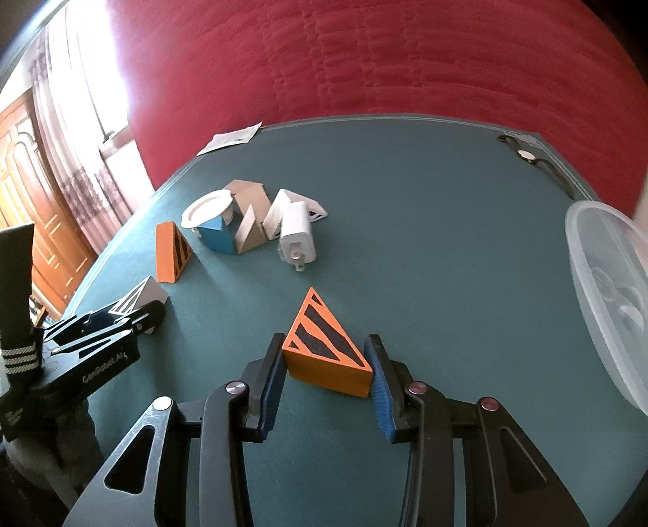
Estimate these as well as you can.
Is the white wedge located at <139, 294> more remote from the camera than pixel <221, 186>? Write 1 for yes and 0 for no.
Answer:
0
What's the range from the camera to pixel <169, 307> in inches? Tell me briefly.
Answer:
It's about 7.4 inches away.
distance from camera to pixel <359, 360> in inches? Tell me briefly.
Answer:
Around 3.9 inches.
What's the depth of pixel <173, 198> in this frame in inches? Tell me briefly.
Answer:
It's 13.5 inches away.
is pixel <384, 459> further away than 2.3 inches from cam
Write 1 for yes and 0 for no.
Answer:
1
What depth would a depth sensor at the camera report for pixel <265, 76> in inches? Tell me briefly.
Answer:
Somewhere near 16.6 inches.
